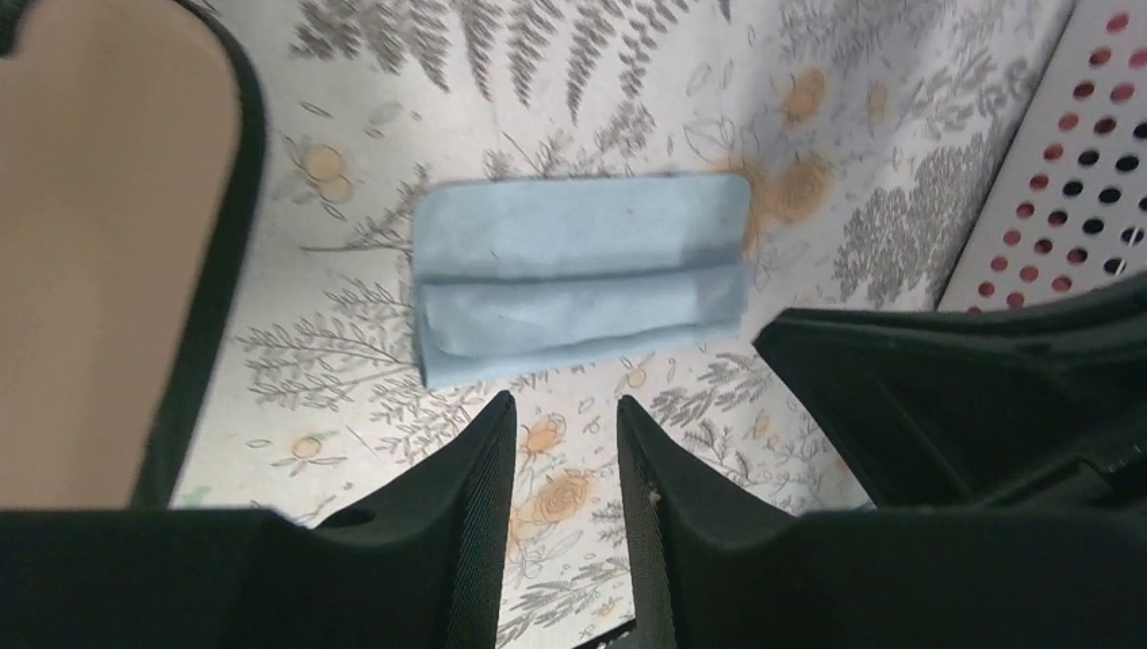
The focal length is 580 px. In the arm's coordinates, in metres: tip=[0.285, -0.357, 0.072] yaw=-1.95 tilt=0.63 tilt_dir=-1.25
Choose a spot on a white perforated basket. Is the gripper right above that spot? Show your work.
White perforated basket: at (1057, 244)
Spot straight below the gripper: (477, 309)
Gap right in the image ≈ 0.289 m
Gap up in the image ≈ -0.009 m (measured parallel to the ground, though from here the point appears above the landing spot)
Image right, in the arm's axes = (cos(yaw), sin(yaw)) = (cos(-1.95), sin(-1.95)) = (-0.370, -0.929)
Image up, in the arm's axes = (-sin(yaw), cos(yaw)) = (0.929, -0.370)
Move = gap right × image right + gap up × image up = 0.289 × (-0.370, -0.929) + (-0.009) × (0.929, -0.370) = (-0.115, -0.265) m
Goal = tip + move = (0.285, -0.357) + (-0.115, -0.265) = (0.170, -0.622) m
Distance to move = √((-0.115)² + (-0.265)²) = 0.289 m
Lined up (within 0.02 m)? 0.289 ≥ 0.02, so no
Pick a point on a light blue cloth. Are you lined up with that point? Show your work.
Light blue cloth: at (579, 271)
Spot straight below the gripper: (477, 309)
Gap right in the image ≈ 0.041 m
Gap up in the image ≈ 0.006 m
Image right, in the arm's axes = (cos(yaw), sin(yaw)) = (cos(-1.95), sin(-1.95)) = (-0.370, -0.929)
Image up, in the arm's axes = (-sin(yaw), cos(yaw)) = (0.929, -0.370)
Move = gap right × image right + gap up × image up = 0.041 × (-0.370, -0.929) + 0.006 × (0.929, -0.370) = (-0.010, -0.040) m
Goal = tip + move = (0.285, -0.357) + (-0.010, -0.040) = (0.275, -0.397) m
Distance to move = √((-0.010)² + (-0.040)²) = 0.041 m
Lined up (within 0.02 m)? 0.041 ≥ 0.02, so no
